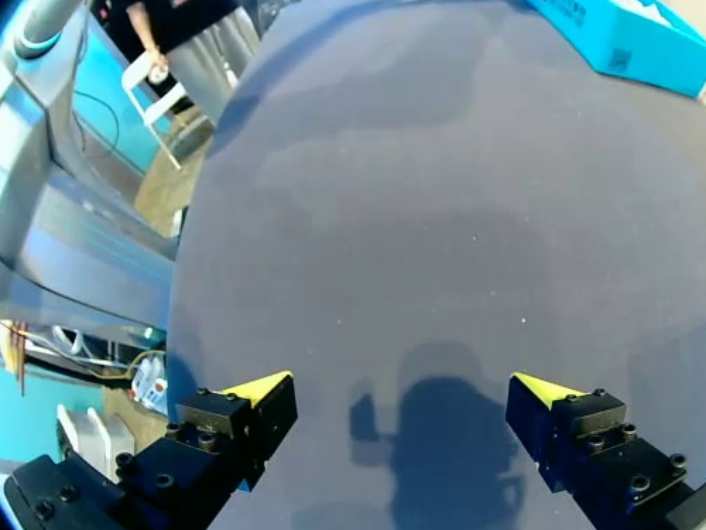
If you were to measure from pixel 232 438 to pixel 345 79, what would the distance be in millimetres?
457

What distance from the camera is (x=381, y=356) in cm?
24.1

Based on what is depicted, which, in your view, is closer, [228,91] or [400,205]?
[400,205]

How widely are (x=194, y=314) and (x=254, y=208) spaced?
0.477 feet

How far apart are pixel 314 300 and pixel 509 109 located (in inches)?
12.46

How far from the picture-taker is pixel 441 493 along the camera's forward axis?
0.18 metres

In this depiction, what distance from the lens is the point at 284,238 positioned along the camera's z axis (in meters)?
0.31

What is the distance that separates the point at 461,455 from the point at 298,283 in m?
0.21

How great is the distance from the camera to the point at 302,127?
368 mm

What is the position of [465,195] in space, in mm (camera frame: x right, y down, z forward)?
(107, -68, 269)

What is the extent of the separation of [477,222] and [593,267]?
4.81 inches

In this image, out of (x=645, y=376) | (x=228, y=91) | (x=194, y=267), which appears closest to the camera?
(x=645, y=376)

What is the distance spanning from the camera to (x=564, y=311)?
205mm

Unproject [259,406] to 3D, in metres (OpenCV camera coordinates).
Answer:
(-0.031, 0.044, 0.084)

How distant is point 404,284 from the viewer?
0.842 ft

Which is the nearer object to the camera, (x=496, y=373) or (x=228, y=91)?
(x=496, y=373)

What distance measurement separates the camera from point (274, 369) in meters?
0.27

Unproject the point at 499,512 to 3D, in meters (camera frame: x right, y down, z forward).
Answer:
(0.112, 0.211, 0.163)

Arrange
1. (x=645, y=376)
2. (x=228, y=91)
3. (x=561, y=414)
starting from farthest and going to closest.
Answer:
(x=228, y=91) → (x=645, y=376) → (x=561, y=414)

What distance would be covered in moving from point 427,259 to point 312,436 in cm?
19.1

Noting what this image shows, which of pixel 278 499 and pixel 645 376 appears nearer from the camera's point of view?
pixel 645 376

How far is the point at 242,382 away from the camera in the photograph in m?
0.27

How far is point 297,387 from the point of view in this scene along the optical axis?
253mm
